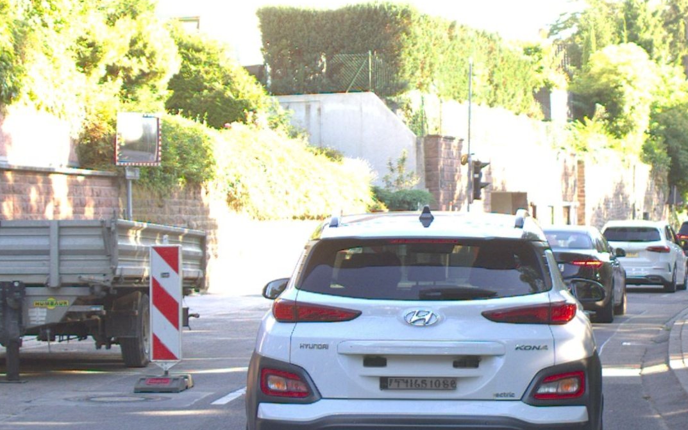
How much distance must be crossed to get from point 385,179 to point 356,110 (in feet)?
17.8

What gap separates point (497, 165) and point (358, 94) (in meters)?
4.42

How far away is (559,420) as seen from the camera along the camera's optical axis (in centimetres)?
1021

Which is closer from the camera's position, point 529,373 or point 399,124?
point 529,373

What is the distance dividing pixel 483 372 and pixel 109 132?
29.7 metres

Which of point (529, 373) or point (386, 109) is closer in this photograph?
point (529, 373)

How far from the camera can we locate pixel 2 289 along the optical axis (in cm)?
2047

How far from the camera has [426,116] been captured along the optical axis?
62.5 m

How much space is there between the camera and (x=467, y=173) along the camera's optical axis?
202ft

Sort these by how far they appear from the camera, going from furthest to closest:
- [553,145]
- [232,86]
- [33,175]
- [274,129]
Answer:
[553,145] > [232,86] > [274,129] > [33,175]

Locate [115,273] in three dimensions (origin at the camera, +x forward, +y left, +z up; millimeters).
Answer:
(20272, 2110, -535)

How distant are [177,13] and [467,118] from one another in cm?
907

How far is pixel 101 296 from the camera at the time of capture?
67.2 feet

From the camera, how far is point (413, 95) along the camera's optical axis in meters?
62.3

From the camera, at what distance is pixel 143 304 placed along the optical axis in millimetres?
22159

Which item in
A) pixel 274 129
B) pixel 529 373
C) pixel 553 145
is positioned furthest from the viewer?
pixel 553 145

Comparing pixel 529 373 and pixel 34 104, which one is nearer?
pixel 529 373

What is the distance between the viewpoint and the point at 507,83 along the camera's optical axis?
231 ft

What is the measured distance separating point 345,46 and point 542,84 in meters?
14.0

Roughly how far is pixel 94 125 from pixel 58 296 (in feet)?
61.7

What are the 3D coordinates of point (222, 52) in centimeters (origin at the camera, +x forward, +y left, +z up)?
(6097, 338, 449)

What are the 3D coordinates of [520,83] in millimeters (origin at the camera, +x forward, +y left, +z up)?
(71931, -5787, 4257)

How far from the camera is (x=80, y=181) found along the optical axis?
119ft
